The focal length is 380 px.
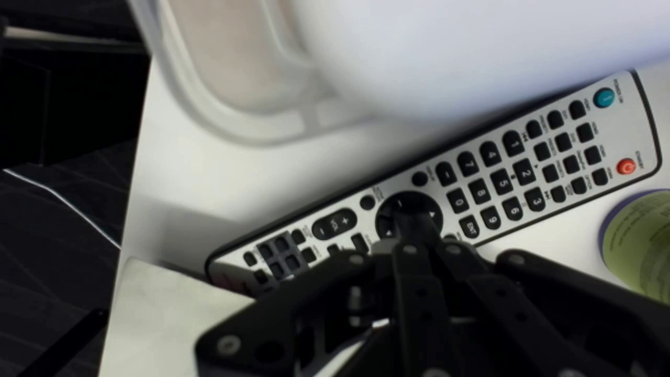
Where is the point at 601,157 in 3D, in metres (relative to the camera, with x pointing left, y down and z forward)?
(-0.115, -0.014, 0.169)

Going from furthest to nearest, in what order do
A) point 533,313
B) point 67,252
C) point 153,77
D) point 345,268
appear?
1. point 67,252
2. point 153,77
3. point 345,268
4. point 533,313

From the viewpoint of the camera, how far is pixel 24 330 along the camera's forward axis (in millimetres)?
1094

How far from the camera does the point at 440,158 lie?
0.170 metres

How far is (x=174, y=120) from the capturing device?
0.574ft

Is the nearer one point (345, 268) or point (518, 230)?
point (345, 268)

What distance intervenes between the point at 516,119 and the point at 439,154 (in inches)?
1.39

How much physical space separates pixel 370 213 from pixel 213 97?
88mm

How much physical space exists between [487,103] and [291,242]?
108 millimetres

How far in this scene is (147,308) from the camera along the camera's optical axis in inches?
6.82

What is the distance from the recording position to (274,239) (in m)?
0.180

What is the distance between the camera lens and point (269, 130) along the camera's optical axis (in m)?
0.174

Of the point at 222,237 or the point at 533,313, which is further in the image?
the point at 222,237

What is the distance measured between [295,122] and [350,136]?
0.026 metres

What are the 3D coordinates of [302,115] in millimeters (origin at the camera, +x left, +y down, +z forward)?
(16, -33, 172)

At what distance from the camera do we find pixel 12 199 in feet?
3.147

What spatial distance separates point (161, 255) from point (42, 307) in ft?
3.834

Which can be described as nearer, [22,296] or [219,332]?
[219,332]

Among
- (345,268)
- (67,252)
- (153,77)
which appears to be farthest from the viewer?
(67,252)

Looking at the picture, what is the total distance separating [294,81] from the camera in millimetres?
167

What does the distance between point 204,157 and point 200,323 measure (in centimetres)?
7.6

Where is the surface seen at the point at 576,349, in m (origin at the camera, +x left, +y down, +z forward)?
(-0.047, 0.032, 0.076)

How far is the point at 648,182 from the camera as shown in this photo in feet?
0.591
